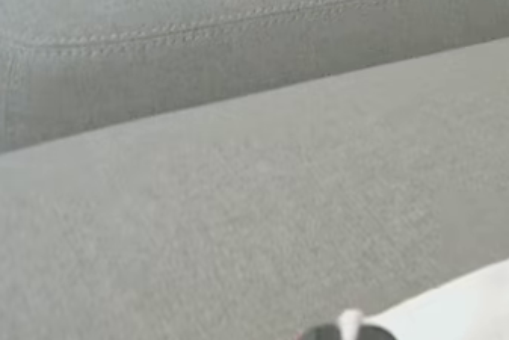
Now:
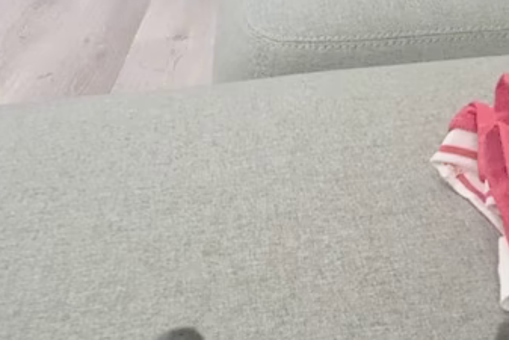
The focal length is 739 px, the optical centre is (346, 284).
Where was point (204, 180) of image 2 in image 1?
out of view
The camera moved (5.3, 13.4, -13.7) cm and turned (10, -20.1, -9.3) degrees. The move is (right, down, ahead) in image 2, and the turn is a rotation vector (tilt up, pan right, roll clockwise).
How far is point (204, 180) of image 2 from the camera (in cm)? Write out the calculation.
In image 1: out of view, so can't triangulate
Depth: about 34.1 cm
